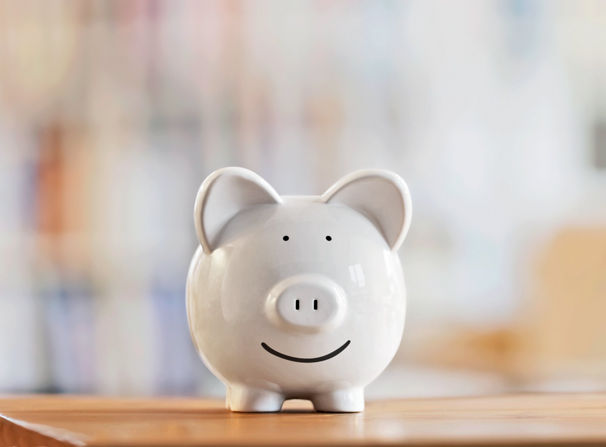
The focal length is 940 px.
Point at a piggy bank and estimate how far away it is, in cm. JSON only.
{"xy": [297, 287], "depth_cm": 49.0}
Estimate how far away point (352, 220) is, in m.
0.519
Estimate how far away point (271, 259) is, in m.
0.500
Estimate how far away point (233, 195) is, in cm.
52.5
